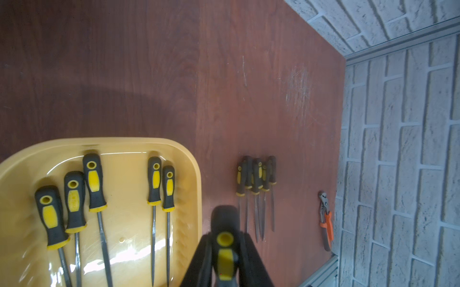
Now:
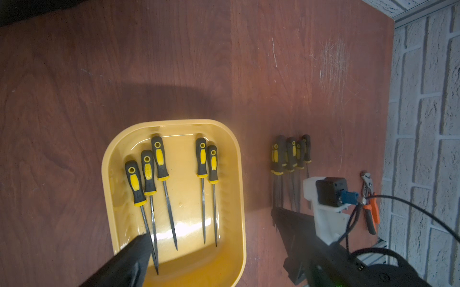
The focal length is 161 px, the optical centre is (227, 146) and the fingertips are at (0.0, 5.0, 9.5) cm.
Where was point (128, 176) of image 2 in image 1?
[39, 208]
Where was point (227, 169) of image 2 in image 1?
[184, 194]
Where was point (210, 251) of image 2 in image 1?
out of view
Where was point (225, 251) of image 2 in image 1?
out of view
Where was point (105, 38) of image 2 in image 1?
[19, 18]
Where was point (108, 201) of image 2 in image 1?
out of view
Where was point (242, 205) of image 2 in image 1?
[199, 237]
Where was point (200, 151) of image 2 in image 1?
[153, 173]
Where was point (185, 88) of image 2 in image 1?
[139, 96]
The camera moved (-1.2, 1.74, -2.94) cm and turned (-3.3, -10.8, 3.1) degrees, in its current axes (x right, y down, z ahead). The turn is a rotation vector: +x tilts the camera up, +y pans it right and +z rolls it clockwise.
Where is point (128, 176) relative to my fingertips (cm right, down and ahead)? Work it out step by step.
In image 1: (39, 208)
Lens distortion: small
Without the rotation = (39, 208) rotated by (3.3, 10.8, -3.1) degrees = (103, 196)
Parallax in x = 103 - 128 = -25 px
Pixels from centre = 103 - 227 = -124 px
Depth = (focal length * move right - pixels from centre * move ahead) / parallax = (161 * (-1.2) - (-124) * (-2.94)) / (-25) = (-193.2 - 364.56) / (-25) = -557.76 / (-25) = 22.3 cm
Right of the camera ≈ -13.7 cm
Down from the camera ≈ 3.8 cm
Offset = (right, down, depth) - fingertips = (-13.7, 3.8, 22.3) - (0.0, 5.0, 9.5) = (-13.7, -1.2, 12.8) cm
Would closing now pinch that exact spot? no
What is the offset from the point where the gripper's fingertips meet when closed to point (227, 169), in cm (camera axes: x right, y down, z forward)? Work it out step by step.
In image 1: (184, 194)
Lens distortion: small
Without the rotation = (184, 194) rotated by (3.3, 10.8, -3.1) degrees = (218, 184)
Parallax in y = 184 - 169 = 15 px
Pixels from centre = 184 - 146 = 38 px
Depth = (focal length * move down - pixels from centre * move ahead) / parallax = (161 * 1.74 - 38 * (-2.94)) / 15 = (280.14 - (-111.72)) / 15 = 391.86 / 15 = 26.1 cm
Right of the camera ≈ 0.0 cm
Down from the camera ≈ 3.4 cm
Offset = (right, down, depth) - fingertips = (0.0, 3.4, 26.1) - (0.0, 5.0, 9.5) = (0.0, -1.6, 16.6) cm
Would closing now pinch that exact spot? no
